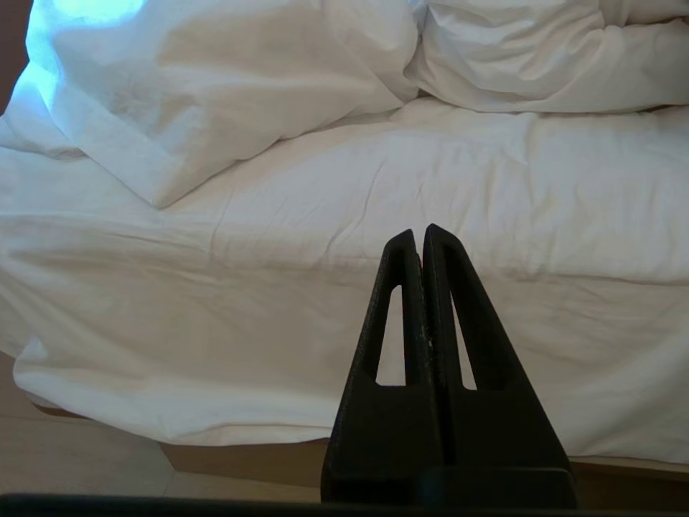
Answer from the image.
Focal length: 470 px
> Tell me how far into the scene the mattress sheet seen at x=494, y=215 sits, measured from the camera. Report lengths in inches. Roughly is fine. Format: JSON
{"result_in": 16}
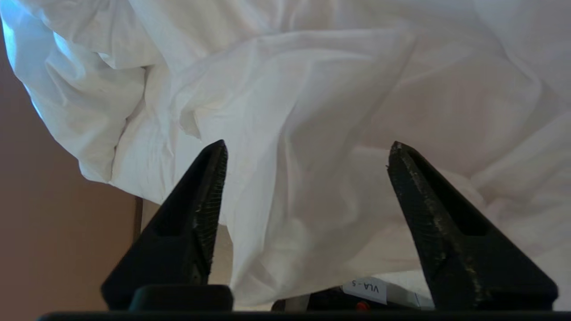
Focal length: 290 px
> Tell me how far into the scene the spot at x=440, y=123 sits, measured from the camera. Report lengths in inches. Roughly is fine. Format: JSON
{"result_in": 10}
